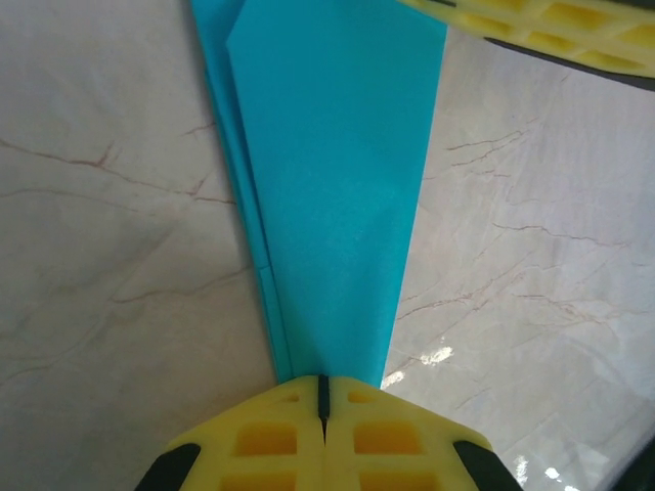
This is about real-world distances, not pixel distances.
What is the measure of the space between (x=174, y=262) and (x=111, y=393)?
25mm

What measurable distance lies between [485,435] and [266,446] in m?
0.11

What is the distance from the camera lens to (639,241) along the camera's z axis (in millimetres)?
183

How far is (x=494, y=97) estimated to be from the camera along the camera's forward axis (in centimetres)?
10.4

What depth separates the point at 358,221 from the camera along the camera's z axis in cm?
8.7

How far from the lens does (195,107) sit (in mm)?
65

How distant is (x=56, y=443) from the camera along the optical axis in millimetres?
66

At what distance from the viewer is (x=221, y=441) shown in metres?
0.06

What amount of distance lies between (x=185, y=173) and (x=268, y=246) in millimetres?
20

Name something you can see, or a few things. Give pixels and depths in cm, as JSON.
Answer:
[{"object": "paper plane", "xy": [338, 205], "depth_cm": 8.3}, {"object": "table", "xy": [113, 257], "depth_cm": 6.4}]

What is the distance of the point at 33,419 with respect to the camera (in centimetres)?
6.3

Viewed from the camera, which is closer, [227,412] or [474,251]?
[227,412]

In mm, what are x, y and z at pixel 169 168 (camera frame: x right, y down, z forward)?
(-25, -13, 65)

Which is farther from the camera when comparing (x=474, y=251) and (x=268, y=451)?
(x=474, y=251)

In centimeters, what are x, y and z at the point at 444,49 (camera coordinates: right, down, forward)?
(2.8, -4.5, 9.1)

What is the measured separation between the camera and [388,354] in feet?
0.35

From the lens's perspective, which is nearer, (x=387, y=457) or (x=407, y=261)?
(x=387, y=457)

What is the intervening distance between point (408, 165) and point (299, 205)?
0.095 feet
